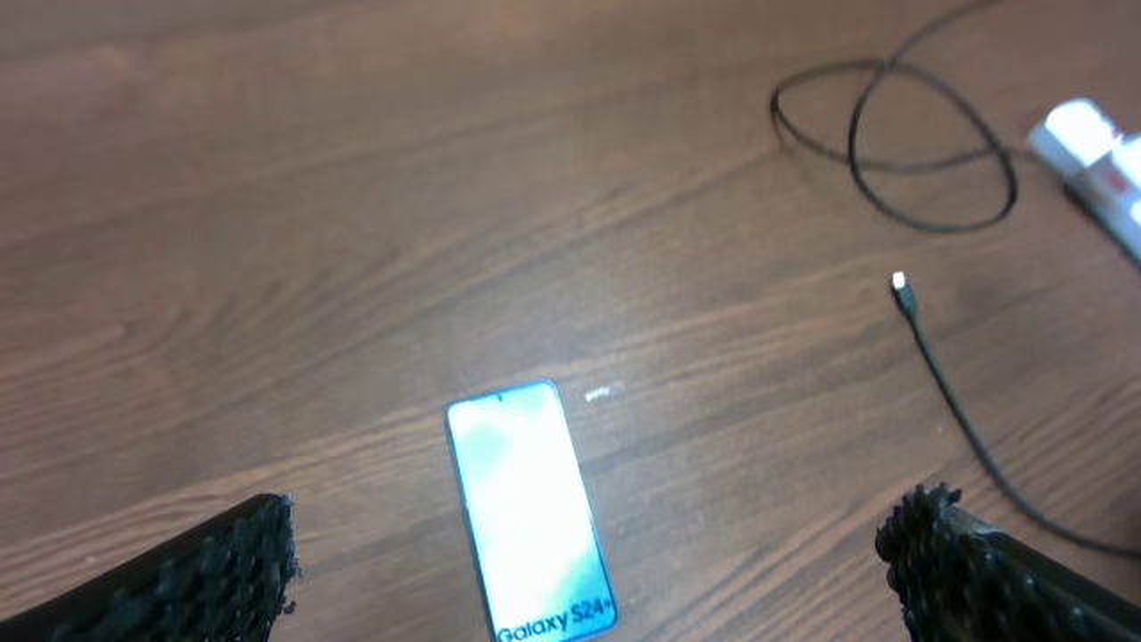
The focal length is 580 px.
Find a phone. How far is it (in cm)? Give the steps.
Position in the image: (548, 596)
Opposite edges: (470, 532), (588, 502)
Size in pixels = √((588 - 470)² + (532 - 502)²) = 122 px
Real size ≈ 7.6 cm
Distance = focal length · real size / size in pixels = 580 · 7.6 / 122 = 36.1 cm
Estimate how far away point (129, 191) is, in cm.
41.9
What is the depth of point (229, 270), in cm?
40.5
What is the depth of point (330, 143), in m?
0.452
